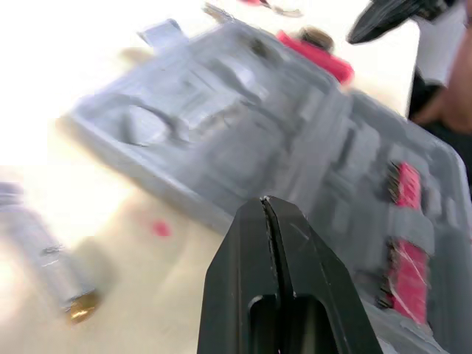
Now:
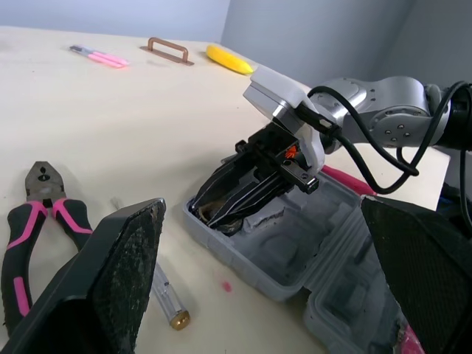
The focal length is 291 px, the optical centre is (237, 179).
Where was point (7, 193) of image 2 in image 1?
out of view
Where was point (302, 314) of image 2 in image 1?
hidden
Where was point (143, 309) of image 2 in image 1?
on the gripper
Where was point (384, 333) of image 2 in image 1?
[376, 259]
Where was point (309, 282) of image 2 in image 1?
hidden
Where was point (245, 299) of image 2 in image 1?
[191, 241]
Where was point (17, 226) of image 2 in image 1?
out of view
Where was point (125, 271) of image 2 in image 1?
on the gripper
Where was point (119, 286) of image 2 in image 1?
on the gripper
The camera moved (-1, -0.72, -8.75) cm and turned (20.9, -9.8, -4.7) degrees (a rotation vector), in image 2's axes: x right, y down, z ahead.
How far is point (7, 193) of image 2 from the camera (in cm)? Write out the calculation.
Match in image 1: out of view, so can't triangulate
Estimated depth ≈ 23.9 cm
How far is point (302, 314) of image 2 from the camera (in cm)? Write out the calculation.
Match in image 1: hidden, so can't triangulate
Estimated depth ≈ 21.8 cm
